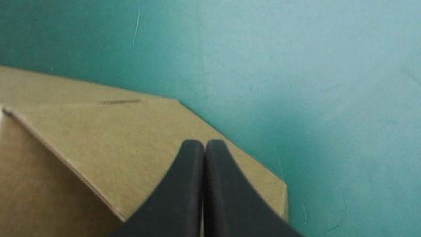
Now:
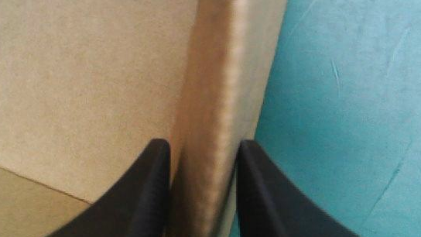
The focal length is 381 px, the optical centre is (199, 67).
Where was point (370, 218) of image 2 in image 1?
[133, 43]
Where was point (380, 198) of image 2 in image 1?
[134, 31]
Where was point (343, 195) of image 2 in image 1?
[116, 38]
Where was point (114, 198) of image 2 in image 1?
on the gripper
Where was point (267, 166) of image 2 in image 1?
on the gripper
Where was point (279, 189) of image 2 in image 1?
on the gripper
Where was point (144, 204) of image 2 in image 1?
on the gripper
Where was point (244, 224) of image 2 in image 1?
on the gripper
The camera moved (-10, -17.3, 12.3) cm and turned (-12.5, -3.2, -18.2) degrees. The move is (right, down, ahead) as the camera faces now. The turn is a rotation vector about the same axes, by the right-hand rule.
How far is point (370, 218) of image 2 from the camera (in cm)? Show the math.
Same point in image 1: (133, 43)
Lens distortion: small
Corrected for the turn = (133, 43) rotated by (12.5, 3.2, 18.2) degrees = (177, -58)
Parallax in y = -58 − 218 = -276 px
Pixels from centre = -58 − 67 = -125 px
Depth = (focal length × move down − pixels from centre × move ahead) ÷ parallax = (381 × (-17.3) − (-125) × 12.3) ÷ (-276) = (-6591.3 − (-1537.5)) ÷ (-276) = -5053.8 ÷ (-276) = 18.3 cm
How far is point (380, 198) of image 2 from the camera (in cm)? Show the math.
Same point in image 1: (134, 31)
Lens distortion: small
Corrected for the turn = (134, 31) rotated by (12.5, 3.2, 18.2) degrees = (181, -70)
Parallax in y = -70 − 198 = -268 px
Pixels from centre = -70 − 67 = -137 px
Depth = (focal length × move down − pixels from centre × move ahead) ÷ parallax = (381 × (-17.3) − (-137) × 12.3) ÷ (-268) = (-6591.3 − (-1685.1)) ÷ (-268) = -4906.2 ÷ (-268) = 18.3 cm
